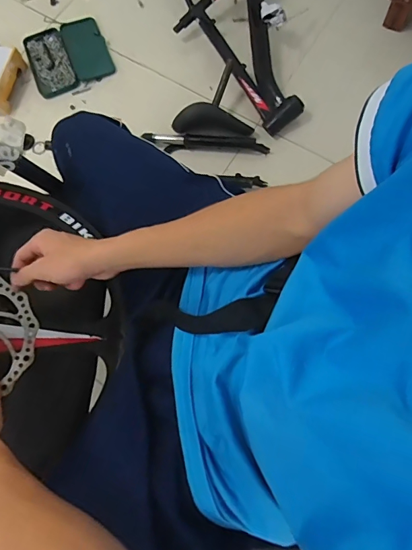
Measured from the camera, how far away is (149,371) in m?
0.507

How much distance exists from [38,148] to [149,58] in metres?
0.436

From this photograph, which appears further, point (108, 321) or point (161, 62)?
point (161, 62)

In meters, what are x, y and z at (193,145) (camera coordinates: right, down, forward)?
(-0.035, -0.368, 1.123)

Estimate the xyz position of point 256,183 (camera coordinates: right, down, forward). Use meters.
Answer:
(0.138, -0.250, 1.087)

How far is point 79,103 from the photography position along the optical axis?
120.9 centimetres

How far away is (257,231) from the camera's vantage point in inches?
16.49

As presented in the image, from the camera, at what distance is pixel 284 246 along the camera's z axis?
422mm

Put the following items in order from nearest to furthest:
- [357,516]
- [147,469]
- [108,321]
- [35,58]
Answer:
[357,516] → [147,469] → [108,321] → [35,58]

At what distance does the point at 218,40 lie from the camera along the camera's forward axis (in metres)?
1.139

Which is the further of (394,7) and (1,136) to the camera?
(394,7)

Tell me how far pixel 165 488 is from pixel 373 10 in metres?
1.508

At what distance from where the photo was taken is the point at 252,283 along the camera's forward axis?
1.413 feet

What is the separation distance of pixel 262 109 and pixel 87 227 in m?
0.725

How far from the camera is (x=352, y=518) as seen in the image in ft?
0.925

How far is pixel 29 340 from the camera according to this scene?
0.526 meters

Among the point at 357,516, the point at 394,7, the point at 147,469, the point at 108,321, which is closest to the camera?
the point at 357,516

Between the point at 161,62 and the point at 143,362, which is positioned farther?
the point at 161,62

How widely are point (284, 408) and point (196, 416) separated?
0.139 metres

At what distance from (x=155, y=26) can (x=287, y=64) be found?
44.2 centimetres

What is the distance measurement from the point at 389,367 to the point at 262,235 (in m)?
0.189

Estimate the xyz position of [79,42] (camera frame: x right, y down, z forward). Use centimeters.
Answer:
(-40.4, -74.0, 123.5)

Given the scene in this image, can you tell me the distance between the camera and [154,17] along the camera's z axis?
1234 mm
